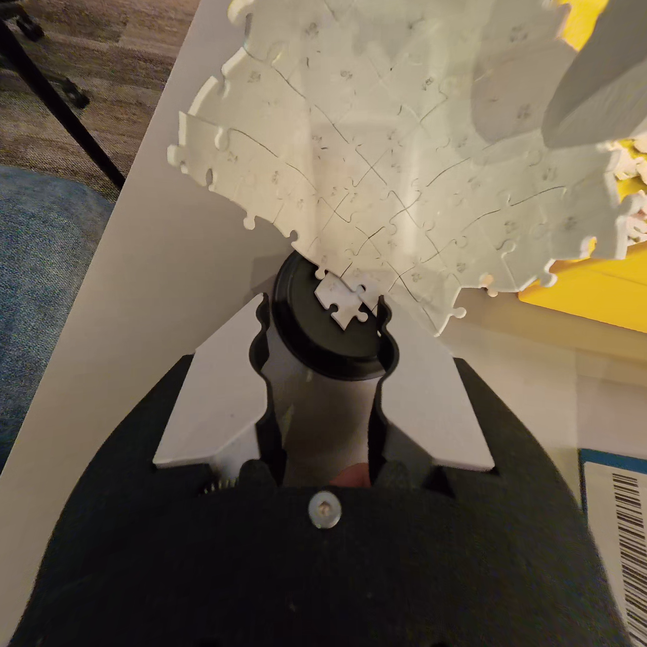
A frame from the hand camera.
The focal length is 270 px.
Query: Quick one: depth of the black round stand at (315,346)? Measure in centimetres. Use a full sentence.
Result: Relative to the camera, the black round stand at (315,346) sits at a depth of 14 cm.
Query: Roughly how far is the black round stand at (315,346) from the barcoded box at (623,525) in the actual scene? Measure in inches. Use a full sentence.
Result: Between the black round stand at (315,346) and the barcoded box at (623,525), the distance is 6 in.
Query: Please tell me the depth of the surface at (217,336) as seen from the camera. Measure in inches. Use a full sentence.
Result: The distance between the lens and the surface at (217,336) is 4 in.
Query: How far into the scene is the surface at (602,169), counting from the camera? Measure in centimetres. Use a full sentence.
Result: The distance from the camera to the surface at (602,169) is 8 cm.
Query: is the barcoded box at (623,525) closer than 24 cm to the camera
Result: yes
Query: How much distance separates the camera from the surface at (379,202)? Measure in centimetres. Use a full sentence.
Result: The estimated depth of the surface at (379,202) from the camera is 14 cm.
